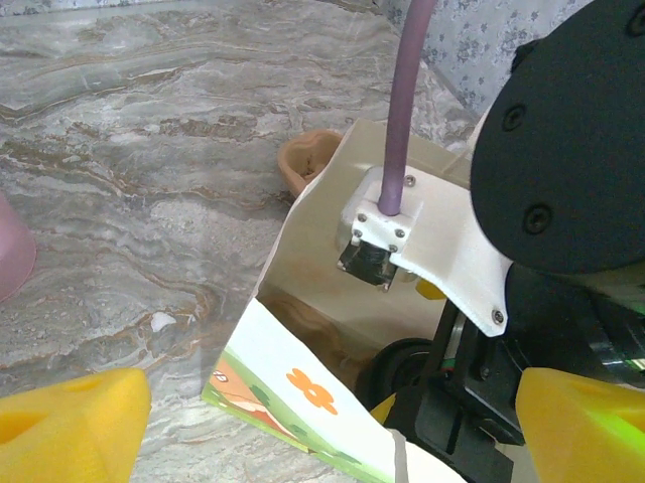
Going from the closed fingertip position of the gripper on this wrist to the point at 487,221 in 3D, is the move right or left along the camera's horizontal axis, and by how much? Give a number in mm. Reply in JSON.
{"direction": "right", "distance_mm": 34}

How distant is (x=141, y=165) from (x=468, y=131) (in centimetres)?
50.5

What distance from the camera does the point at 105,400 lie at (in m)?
0.077

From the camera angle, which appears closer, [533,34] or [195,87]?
[195,87]

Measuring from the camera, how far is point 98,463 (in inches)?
2.95

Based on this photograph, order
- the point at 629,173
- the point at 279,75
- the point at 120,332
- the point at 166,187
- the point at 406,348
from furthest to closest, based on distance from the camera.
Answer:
the point at 279,75 > the point at 166,187 > the point at 120,332 > the point at 406,348 > the point at 629,173

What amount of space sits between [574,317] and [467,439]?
0.208 ft

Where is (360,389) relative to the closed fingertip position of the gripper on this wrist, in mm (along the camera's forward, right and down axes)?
(213, 24, 80)

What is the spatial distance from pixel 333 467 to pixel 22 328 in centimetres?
30.1

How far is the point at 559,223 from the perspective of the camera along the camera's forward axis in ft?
0.234

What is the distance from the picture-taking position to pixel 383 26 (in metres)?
0.718

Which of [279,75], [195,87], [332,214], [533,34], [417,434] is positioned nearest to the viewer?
[417,434]

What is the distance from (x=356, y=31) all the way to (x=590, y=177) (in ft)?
2.334

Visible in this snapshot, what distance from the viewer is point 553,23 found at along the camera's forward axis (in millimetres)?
597

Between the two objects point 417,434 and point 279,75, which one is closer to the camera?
point 417,434

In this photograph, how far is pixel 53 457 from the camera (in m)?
0.064

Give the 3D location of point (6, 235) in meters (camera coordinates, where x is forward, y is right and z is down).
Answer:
(0.306, -0.252, -0.005)

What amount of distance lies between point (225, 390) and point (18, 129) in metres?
0.367

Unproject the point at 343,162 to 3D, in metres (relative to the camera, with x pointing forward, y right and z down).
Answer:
(0.225, 0.009, -0.045)

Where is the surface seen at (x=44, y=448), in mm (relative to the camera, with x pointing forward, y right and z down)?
(62, -45, 33)

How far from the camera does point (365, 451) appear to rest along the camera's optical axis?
0.174 meters

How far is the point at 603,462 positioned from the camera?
0.066 meters

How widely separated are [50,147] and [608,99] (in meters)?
0.495

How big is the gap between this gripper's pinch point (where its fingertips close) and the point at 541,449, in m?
0.046

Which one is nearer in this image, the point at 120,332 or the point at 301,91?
the point at 120,332

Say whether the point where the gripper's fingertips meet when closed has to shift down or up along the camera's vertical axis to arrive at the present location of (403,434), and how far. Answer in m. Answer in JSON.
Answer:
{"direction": "down", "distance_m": 0.038}

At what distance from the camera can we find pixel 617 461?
0.205ft
